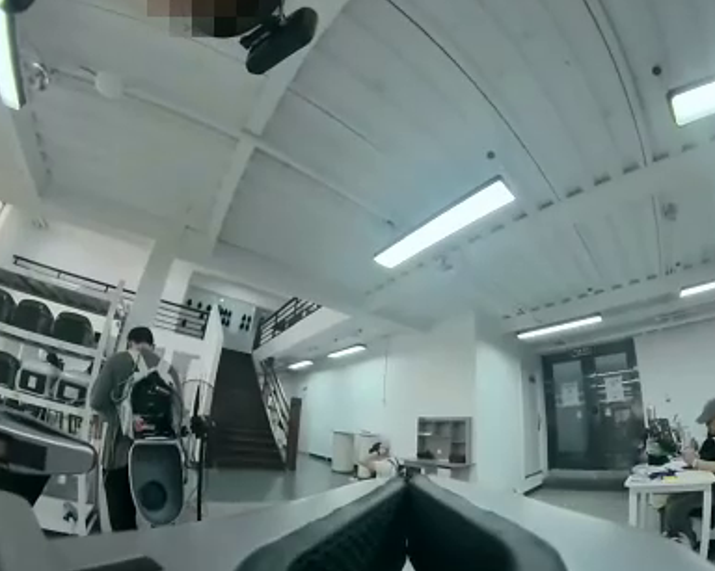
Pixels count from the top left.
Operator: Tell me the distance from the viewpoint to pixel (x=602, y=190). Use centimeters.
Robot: About 162.9 centimeters from the camera.
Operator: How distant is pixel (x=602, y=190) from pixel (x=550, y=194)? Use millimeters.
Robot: 408 millimeters or so.
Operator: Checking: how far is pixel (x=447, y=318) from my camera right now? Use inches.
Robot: Close to 159.3 inches.
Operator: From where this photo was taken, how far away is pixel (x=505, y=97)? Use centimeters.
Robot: I'd estimate 137.5 centimeters.
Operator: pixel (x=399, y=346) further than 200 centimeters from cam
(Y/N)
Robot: Y
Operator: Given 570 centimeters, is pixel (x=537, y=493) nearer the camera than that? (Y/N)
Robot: Y
